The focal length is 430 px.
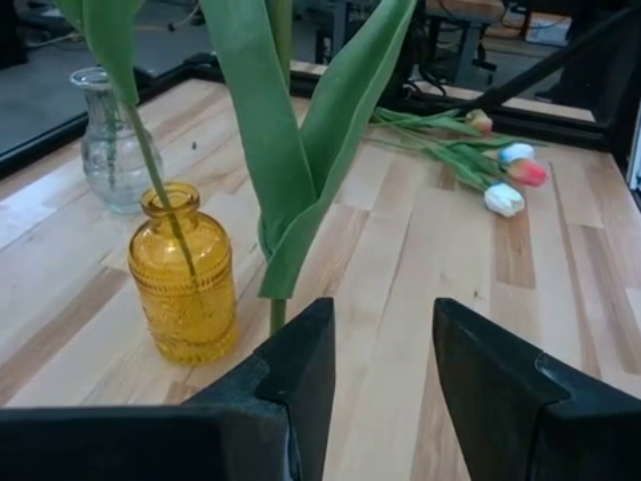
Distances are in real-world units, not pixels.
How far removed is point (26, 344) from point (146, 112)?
1.412ft

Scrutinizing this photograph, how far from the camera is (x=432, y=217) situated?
1.585 ft

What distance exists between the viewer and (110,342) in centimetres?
33.2

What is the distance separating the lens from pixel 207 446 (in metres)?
0.036

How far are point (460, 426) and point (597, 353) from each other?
32.7 cm

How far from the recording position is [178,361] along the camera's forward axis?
316 millimetres

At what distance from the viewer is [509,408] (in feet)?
0.213

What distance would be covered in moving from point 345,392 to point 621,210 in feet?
1.437

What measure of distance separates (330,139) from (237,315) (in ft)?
0.895

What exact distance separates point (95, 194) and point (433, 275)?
37.2cm

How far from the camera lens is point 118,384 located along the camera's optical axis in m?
0.305

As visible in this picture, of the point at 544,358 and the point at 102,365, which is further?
the point at 102,365

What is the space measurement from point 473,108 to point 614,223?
28.9 centimetres

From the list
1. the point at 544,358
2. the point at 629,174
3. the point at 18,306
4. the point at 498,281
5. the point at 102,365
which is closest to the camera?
the point at 544,358

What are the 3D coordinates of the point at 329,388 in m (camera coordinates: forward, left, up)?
(0.089, -0.002, -0.030)

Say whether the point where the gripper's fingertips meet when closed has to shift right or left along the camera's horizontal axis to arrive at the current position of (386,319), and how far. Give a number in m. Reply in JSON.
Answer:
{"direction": "right", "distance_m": 0.040}

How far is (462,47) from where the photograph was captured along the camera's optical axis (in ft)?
5.930

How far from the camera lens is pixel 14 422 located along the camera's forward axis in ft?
0.120

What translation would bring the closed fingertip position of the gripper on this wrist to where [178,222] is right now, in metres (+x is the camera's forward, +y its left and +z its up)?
(0.157, 0.102, 0.031)

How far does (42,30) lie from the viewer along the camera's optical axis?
3703 millimetres

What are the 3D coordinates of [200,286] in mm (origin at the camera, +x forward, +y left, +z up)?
(278, 75, -29)

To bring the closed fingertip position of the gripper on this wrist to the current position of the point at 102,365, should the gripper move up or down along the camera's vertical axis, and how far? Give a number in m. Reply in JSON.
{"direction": "down", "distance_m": 0.069}

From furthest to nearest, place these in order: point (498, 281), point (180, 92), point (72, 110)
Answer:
1. point (72, 110)
2. point (180, 92)
3. point (498, 281)

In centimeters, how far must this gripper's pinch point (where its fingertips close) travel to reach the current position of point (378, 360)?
23.3

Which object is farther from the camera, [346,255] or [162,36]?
[162,36]

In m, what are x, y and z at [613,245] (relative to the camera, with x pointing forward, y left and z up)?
(0.456, -0.323, -0.005)

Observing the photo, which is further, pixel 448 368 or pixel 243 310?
pixel 243 310
